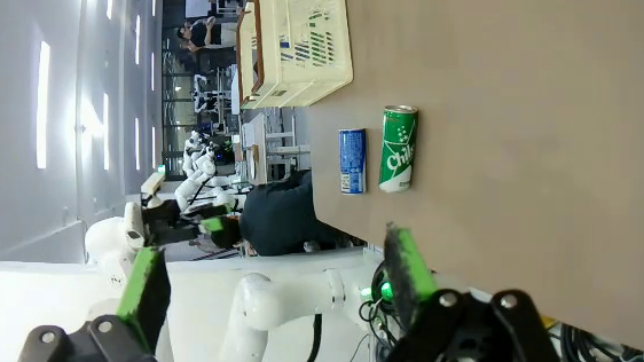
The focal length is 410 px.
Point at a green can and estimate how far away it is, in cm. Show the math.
Location: (399, 118)
Opposite edges: (381, 147), (414, 150)
Size in pixels = √((414 − 381)² + (150 − 147)²) = 33 px
Physical size ≈ 5.3 cm
Depth = focal length × physical size ÷ size in pixels = 410 × 5.3 ÷ 33 = 65.8 cm
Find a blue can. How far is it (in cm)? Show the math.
Location: (353, 140)
Opposite edges: (352, 130), (352, 194)
Size in pixels = 194 − 130 = 64 px
Physical size ≈ 13.1 cm
Depth = focal length × physical size ÷ size in pixels = 410 × 13.1 ÷ 64 = 83.9 cm
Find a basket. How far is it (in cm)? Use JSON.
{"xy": [295, 57], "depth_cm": 84.8}
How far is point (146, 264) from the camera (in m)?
0.12
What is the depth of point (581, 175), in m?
0.32
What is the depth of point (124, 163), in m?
4.59
